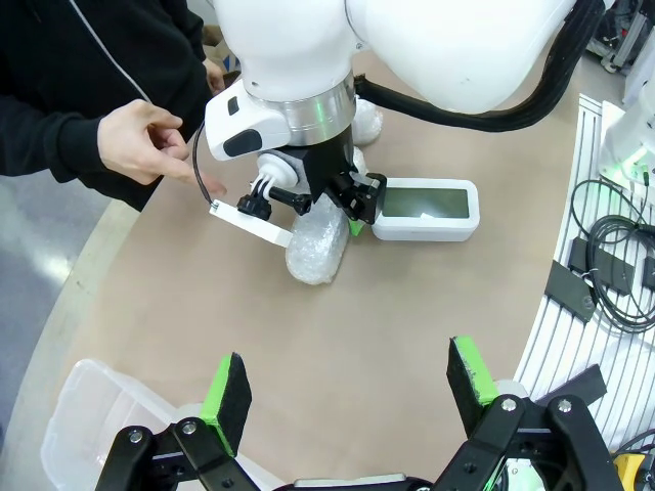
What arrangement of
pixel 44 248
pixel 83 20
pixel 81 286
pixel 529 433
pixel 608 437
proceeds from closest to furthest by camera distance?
pixel 529 433 → pixel 83 20 → pixel 608 437 → pixel 81 286 → pixel 44 248

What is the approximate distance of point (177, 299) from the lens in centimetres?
49.4

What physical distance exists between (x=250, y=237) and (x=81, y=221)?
1613mm

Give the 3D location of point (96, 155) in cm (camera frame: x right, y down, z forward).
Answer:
(-27.8, -11.4, 37.9)

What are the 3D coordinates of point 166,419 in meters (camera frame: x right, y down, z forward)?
(-0.173, 0.183, 0.344)

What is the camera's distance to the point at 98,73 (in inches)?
18.26

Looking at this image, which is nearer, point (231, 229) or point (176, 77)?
point (231, 229)

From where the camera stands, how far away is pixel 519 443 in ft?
0.30

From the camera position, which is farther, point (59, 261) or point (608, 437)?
point (59, 261)

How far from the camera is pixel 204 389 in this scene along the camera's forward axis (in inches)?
17.67

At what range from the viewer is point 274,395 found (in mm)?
437

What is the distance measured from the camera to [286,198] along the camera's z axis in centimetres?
29.8

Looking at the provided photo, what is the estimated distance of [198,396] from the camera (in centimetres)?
44.6

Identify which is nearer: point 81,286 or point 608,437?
point 608,437

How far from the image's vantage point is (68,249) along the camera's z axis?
158.3 cm

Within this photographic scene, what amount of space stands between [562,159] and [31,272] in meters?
2.30

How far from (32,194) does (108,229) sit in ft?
2.71

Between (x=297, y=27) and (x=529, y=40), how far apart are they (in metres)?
0.13

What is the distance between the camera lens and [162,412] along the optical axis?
1.150ft

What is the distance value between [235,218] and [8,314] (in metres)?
2.17

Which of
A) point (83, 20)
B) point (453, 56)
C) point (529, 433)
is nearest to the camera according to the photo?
point (529, 433)

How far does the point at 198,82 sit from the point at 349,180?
500 millimetres

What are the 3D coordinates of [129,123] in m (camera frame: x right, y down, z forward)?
(-0.231, -0.148, 0.373)
